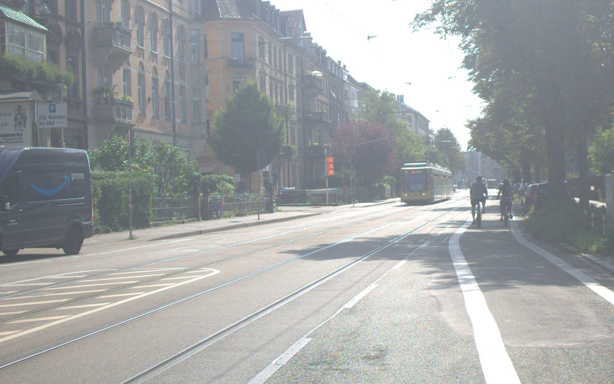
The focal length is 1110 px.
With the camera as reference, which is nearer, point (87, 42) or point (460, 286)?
point (460, 286)

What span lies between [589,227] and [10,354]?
59.0 ft

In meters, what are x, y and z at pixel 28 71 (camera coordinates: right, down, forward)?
(-10.31, -4.45, 41.00)

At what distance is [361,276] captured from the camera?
17661 millimetres

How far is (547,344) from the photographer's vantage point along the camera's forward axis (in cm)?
1004

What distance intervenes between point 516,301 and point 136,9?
50.5 meters

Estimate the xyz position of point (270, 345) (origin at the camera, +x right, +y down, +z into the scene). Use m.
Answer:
(-0.34, 1.42, 10.26)

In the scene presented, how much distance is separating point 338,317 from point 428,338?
1.91m

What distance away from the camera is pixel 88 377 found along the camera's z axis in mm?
8896

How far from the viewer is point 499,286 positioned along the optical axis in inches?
601

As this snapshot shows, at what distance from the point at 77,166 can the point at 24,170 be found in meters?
2.46

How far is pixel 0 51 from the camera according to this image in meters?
41.6

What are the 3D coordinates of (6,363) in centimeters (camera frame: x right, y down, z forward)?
(-263, 149, 969)

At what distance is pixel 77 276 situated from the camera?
19681mm

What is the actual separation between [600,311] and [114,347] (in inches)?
218

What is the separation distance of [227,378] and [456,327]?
3.44 m

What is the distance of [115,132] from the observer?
182 feet

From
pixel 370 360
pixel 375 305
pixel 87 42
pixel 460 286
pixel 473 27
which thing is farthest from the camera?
pixel 87 42

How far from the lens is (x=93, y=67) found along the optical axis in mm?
54354

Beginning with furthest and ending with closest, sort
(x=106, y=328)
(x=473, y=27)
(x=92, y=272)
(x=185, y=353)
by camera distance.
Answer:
(x=473, y=27), (x=92, y=272), (x=106, y=328), (x=185, y=353)

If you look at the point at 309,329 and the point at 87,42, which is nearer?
the point at 309,329

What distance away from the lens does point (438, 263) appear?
20.0 m

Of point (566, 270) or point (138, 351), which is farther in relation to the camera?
point (566, 270)
